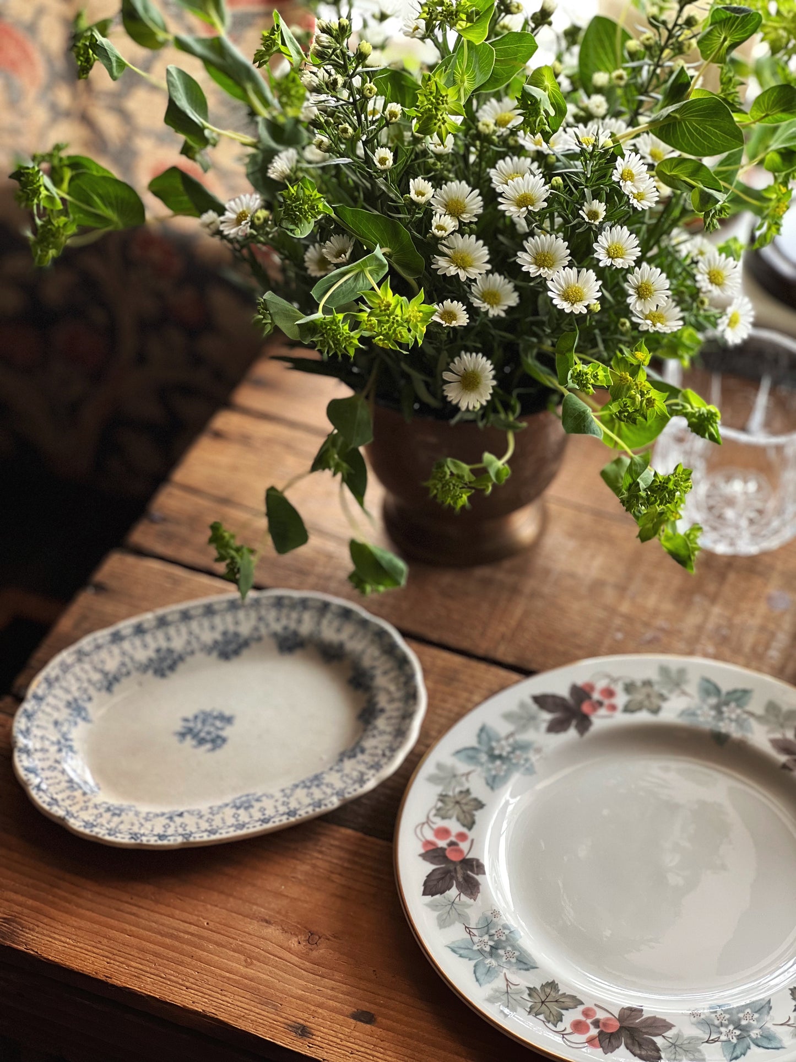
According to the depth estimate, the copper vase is 902 millimetres from the camera.
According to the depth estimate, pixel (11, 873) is 798 millimetres from the camera.
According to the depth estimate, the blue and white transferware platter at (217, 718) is 872 millimetres from the camera.
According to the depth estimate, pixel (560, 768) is 833 millimetres from the camera.
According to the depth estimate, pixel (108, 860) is 804 millimetres from the camera.
